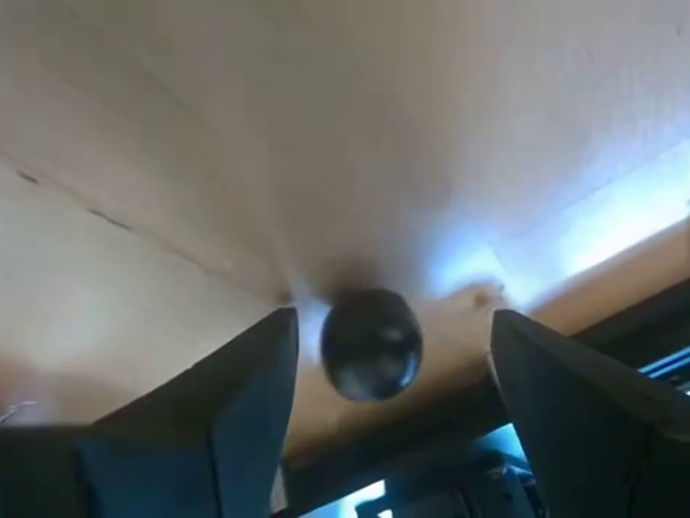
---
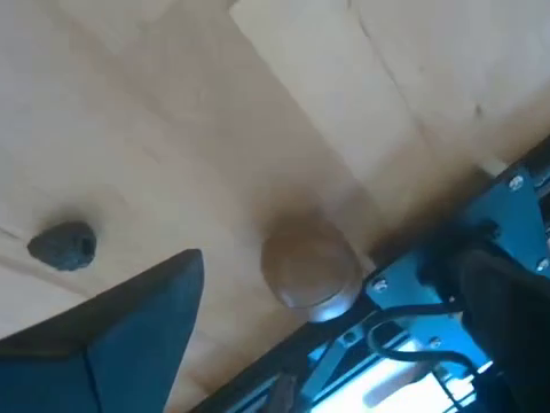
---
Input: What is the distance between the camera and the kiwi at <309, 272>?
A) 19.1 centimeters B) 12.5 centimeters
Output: A
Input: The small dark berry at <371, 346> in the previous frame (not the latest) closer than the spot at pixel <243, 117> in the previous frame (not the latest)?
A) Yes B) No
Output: B
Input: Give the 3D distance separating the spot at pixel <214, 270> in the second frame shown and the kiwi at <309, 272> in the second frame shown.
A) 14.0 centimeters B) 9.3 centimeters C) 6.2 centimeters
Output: C
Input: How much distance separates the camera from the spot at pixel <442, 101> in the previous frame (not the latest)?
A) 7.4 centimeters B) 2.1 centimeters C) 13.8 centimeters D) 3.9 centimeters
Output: A
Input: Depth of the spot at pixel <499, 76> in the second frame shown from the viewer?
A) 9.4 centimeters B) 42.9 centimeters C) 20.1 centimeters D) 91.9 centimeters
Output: C
